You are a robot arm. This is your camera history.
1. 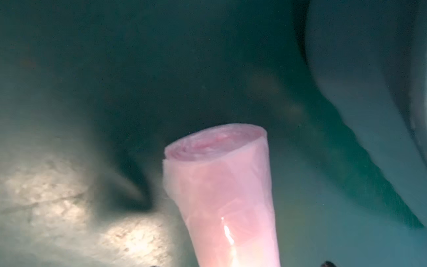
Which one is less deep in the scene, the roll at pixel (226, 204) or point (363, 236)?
the roll at pixel (226, 204)

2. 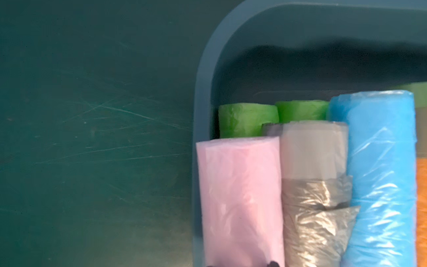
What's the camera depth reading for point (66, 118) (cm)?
17.9 cm

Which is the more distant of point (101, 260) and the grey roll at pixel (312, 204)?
point (101, 260)

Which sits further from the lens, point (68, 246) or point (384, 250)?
point (68, 246)

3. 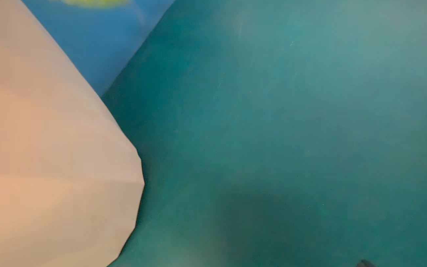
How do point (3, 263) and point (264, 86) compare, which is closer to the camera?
point (3, 263)

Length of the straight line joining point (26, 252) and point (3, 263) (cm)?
0.9 cm

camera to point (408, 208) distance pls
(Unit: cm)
14.9 cm

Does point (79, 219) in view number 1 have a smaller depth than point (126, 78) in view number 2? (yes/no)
yes

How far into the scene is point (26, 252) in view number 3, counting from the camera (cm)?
12.3 cm

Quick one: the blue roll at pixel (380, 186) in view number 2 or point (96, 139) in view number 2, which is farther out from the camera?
point (96, 139) in view number 2

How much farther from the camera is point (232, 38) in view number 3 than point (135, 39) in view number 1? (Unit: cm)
16.9 cm

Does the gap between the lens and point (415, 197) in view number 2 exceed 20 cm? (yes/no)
no

